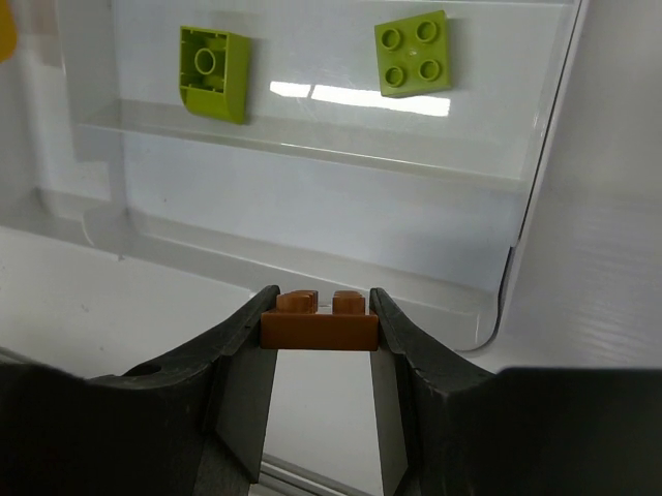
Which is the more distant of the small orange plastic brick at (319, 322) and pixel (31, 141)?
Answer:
pixel (31, 141)
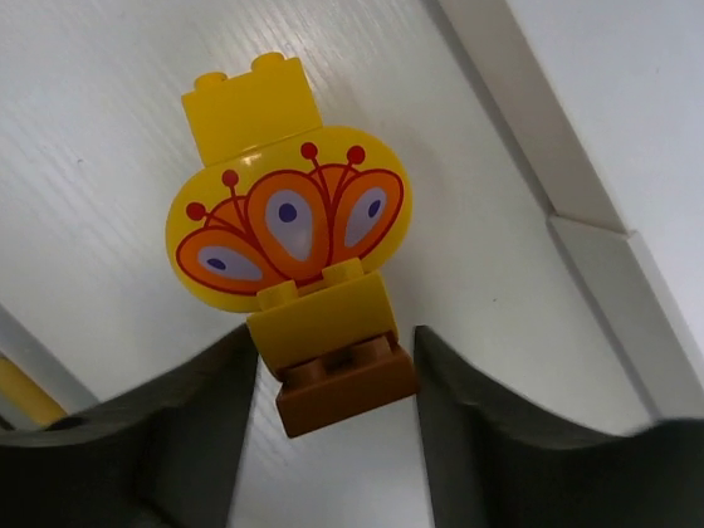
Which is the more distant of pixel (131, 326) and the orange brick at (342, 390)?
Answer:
pixel (131, 326)
